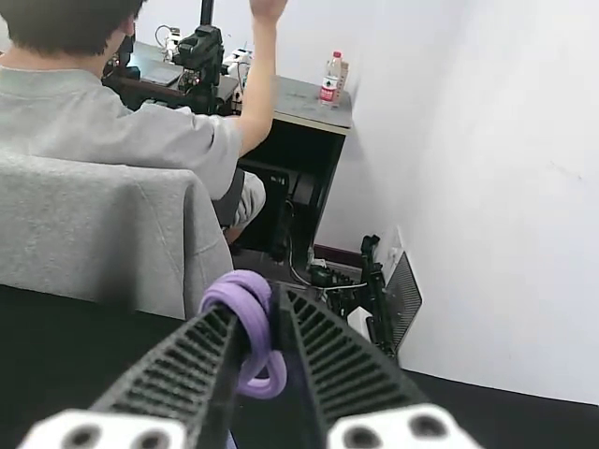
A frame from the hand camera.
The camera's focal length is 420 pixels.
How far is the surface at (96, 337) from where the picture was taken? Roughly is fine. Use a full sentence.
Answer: In camera coordinates, the surface at (96, 337) has a depth of 51 cm.
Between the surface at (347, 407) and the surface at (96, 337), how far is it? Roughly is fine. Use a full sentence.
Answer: The straight-line distance between the surface at (96, 337) and the surface at (347, 407) is 51 cm.
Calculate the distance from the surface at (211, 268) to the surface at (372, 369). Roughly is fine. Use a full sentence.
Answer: In the real scene, the surface at (211, 268) and the surface at (372, 369) are separated by 57 cm, point to point.
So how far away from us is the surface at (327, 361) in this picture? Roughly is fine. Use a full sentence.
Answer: The surface at (327, 361) lies at roughly 10 cm from the camera.
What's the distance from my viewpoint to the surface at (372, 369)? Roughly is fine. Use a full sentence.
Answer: In camera coordinates, the surface at (372, 369) has a depth of 9 cm.
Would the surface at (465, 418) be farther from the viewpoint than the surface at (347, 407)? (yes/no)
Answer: yes
